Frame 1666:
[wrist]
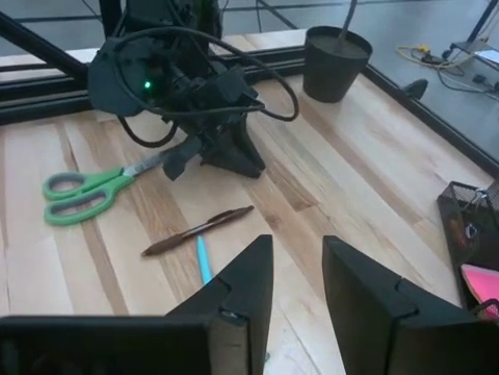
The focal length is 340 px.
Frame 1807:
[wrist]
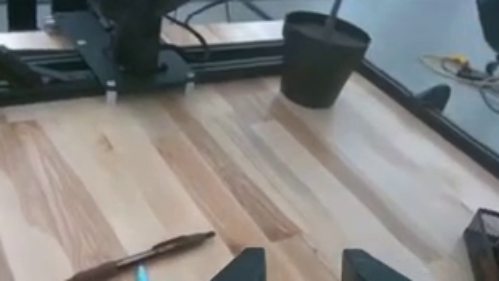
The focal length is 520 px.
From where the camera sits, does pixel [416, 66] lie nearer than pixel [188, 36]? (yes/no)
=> no
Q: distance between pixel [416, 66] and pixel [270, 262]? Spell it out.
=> three hundred one centimetres
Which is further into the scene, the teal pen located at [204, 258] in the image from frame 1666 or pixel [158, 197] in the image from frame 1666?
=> pixel [158, 197] in the image from frame 1666
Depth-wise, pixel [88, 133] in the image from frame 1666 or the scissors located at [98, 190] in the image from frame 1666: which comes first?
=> the scissors located at [98, 190] in the image from frame 1666
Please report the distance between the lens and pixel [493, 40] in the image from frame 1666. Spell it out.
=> two hundred ninety-five centimetres
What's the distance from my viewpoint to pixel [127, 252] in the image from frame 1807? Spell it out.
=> forty-five centimetres
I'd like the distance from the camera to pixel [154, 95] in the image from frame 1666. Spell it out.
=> thirty-eight centimetres
